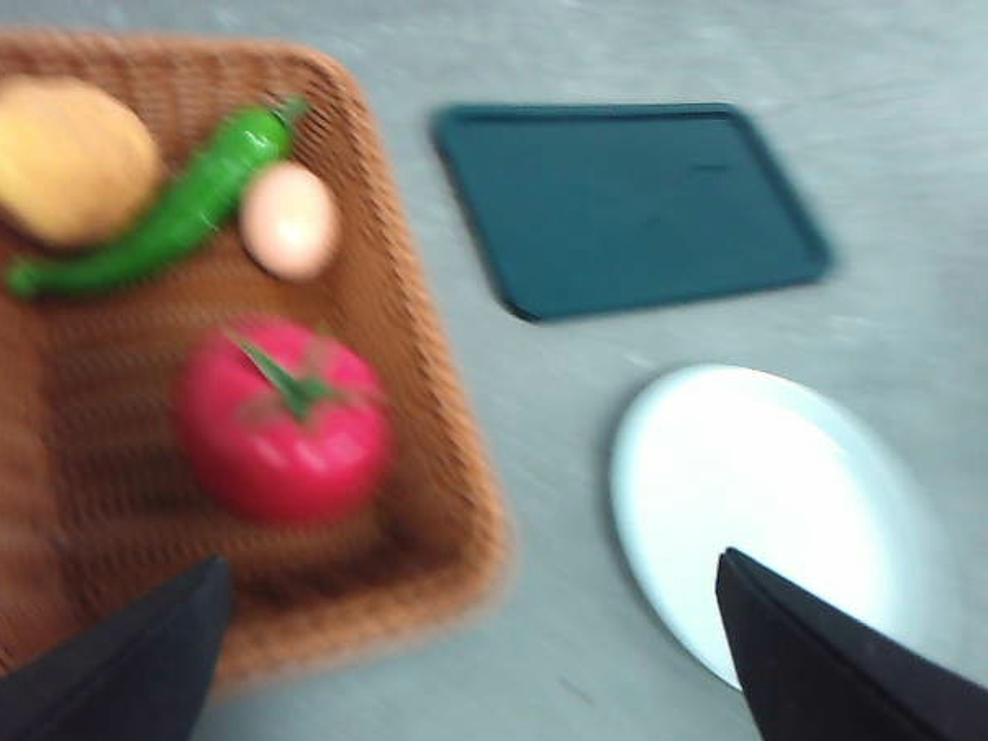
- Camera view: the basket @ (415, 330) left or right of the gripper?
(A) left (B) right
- (A) left
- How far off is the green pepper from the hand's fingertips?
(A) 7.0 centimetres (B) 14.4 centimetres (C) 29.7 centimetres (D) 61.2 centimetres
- (C) 29.7 centimetres
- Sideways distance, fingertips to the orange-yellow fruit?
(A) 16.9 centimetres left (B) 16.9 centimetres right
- (A) 16.9 centimetres left
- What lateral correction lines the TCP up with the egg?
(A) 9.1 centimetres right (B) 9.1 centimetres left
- (B) 9.1 centimetres left
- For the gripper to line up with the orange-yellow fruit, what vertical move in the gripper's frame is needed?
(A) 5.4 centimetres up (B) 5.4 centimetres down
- (A) 5.4 centimetres up
